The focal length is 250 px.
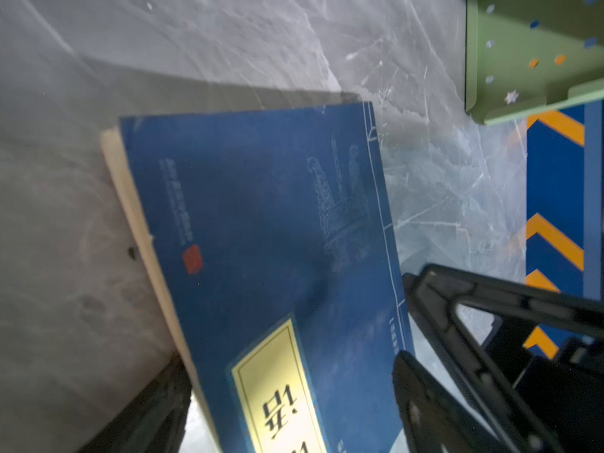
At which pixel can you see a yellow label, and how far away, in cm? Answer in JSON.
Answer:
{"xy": [273, 374], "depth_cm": 10.0}

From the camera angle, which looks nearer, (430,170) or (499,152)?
(430,170)

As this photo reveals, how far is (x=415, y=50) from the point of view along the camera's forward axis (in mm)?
189

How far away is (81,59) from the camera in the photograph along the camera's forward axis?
0.075 m

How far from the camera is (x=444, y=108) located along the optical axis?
0.218 meters

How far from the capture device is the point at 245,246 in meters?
0.091

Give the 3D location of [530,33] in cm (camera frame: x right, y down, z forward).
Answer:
(18.7, -14.8, 21.1)

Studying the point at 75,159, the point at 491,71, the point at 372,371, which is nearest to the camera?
the point at 75,159

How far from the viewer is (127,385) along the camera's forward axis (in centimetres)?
8.5

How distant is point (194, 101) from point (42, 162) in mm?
50

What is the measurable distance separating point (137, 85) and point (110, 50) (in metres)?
0.011

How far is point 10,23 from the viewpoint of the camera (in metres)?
0.066

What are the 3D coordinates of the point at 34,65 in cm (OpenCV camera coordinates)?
(-7.6, -4.3, 6.9)

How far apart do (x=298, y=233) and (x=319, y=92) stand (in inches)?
2.94

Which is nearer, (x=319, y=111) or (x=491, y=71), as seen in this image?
(x=319, y=111)

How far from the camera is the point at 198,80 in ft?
0.316

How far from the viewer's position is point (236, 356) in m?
0.089

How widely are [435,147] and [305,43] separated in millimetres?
137
